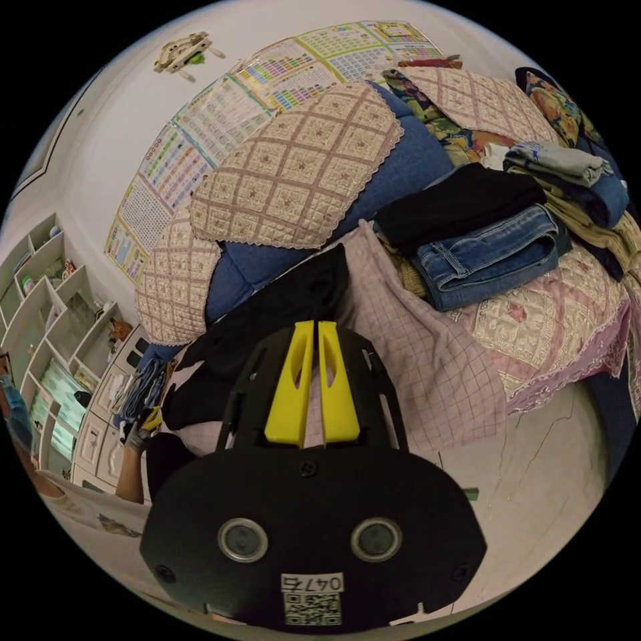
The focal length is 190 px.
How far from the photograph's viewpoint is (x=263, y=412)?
0.065m

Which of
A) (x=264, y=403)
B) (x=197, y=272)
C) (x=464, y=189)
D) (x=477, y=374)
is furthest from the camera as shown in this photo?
(x=197, y=272)

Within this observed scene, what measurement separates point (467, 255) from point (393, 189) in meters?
0.479

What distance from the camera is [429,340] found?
0.244 m

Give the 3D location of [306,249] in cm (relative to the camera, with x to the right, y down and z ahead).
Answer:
(-5.8, -27.9, 66.6)

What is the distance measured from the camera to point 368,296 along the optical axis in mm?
373

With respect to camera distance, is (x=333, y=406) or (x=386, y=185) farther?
(x=386, y=185)

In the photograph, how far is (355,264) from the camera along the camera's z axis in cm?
48.2

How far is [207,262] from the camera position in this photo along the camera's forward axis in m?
0.759

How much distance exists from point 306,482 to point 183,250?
1067mm

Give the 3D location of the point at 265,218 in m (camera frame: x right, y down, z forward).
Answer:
(-0.212, -0.395, 0.615)

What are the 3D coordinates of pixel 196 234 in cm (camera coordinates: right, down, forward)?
(-60.3, -43.1, 71.8)

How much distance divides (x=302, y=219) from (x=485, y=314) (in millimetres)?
603

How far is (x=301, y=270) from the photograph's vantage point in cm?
61.3

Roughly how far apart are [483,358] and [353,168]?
2.130ft

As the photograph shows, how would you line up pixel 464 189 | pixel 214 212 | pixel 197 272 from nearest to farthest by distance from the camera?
pixel 464 189, pixel 214 212, pixel 197 272

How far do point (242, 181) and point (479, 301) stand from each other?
0.840 m

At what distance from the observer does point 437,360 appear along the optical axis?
0.218 metres

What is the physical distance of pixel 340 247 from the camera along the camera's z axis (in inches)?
23.22

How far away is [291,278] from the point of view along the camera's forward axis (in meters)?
0.612

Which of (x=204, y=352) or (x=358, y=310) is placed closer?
(x=358, y=310)

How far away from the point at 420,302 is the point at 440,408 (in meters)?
0.154

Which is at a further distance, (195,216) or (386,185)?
(195,216)
